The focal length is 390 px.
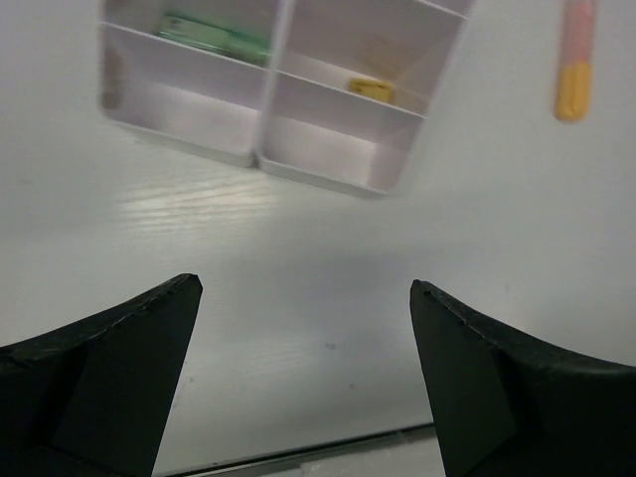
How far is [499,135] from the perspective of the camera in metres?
0.333

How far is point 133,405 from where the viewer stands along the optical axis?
0.100 meters

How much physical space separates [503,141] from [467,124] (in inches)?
1.40

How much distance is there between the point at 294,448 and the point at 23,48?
0.377 meters

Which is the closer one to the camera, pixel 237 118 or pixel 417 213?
pixel 237 118

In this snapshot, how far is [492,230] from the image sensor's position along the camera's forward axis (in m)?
0.338

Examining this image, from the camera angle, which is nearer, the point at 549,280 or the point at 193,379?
the point at 193,379

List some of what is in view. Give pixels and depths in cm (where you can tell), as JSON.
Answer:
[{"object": "box", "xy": [323, 167]}, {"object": "marker", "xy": [575, 61], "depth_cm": 32.3}]

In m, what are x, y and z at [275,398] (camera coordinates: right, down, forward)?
(-0.035, 0.131, 0.325)

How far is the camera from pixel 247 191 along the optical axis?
31.0cm

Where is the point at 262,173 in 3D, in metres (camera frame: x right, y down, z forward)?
(-0.044, -0.055, 0.311)

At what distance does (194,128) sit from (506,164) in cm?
26.1

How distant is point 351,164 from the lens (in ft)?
1.036

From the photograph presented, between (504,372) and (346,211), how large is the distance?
0.253 meters

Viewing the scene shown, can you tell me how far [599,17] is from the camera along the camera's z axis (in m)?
0.337

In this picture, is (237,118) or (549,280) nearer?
(237,118)

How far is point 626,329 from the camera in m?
0.361

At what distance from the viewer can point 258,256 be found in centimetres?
31.5
